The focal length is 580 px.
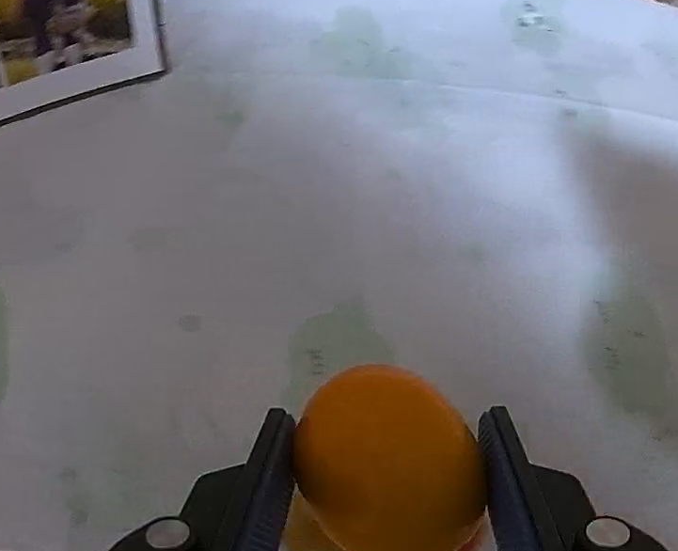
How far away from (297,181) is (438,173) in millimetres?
64

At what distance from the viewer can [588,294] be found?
23.4 centimetres

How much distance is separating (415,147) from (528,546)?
8.42 inches

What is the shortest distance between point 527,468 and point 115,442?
14.7cm

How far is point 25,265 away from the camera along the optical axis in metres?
0.213

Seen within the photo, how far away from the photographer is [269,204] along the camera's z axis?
0.239 meters

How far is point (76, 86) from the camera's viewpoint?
0.254 meters

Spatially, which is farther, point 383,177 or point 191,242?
point 383,177

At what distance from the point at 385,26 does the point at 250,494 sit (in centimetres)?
28.3

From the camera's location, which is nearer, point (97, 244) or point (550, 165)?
point (97, 244)

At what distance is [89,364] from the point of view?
19.7 cm

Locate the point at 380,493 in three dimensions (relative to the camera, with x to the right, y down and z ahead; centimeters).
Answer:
(0.7, 4.0, 10.1)

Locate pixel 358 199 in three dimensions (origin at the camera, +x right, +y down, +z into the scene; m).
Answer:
(0.008, -0.032, 0.245)

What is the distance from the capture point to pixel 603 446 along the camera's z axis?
201 mm

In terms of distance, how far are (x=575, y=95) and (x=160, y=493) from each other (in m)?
0.287

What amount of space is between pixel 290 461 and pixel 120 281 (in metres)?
0.135

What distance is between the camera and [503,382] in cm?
21.1

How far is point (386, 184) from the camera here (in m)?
0.250

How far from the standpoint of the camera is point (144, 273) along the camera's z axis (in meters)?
0.218

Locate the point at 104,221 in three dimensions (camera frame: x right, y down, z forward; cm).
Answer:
(-9.8, -2.2, 22.7)

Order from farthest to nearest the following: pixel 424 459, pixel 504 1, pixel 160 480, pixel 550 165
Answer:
1. pixel 504 1
2. pixel 550 165
3. pixel 160 480
4. pixel 424 459

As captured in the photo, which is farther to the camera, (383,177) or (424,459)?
(383,177)

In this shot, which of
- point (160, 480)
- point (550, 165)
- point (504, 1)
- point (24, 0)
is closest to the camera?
point (160, 480)
